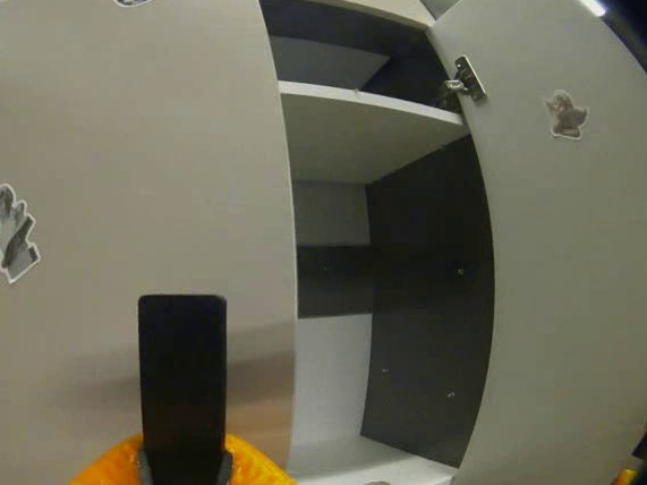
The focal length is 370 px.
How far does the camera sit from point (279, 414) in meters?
0.20

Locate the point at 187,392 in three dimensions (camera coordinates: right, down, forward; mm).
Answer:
(-41, 56, 102)

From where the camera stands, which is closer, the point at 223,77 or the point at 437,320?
the point at 223,77

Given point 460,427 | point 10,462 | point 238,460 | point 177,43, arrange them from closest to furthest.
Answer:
point 238,460 → point 10,462 → point 177,43 → point 460,427

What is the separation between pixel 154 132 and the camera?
7.72 inches

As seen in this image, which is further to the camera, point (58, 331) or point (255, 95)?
point (255, 95)

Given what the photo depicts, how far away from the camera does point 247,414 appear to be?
0.19 m

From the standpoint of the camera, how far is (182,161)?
0.20m

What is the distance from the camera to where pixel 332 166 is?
1.565ft

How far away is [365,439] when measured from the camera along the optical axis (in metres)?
0.52

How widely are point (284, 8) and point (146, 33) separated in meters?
0.18

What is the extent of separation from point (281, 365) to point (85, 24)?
0.32 metres

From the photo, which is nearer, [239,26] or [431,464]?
[239,26]

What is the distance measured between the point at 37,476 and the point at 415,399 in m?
0.44

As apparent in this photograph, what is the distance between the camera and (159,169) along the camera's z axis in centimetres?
19.4

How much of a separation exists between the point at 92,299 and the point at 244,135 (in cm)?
14.8

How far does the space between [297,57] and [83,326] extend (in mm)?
433

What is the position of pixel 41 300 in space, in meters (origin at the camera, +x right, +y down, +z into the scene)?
(-0.155, 0.036, 0.154)

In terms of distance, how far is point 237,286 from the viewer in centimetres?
20.2

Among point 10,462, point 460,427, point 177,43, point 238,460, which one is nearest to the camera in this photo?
point 238,460

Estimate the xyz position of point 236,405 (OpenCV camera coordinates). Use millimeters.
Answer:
(-45, 109, 190)

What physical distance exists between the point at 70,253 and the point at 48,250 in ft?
0.05

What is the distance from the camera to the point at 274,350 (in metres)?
0.20
